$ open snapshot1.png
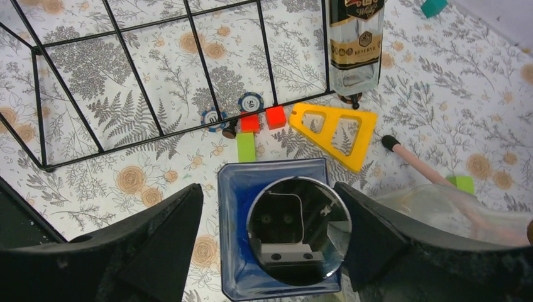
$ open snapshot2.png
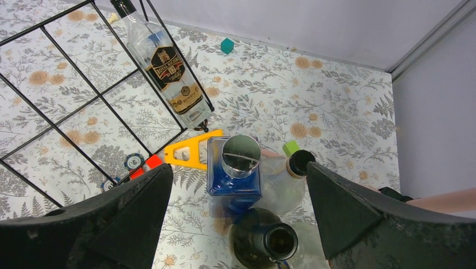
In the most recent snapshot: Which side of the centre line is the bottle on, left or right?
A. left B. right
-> A
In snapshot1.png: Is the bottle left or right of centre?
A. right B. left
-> A
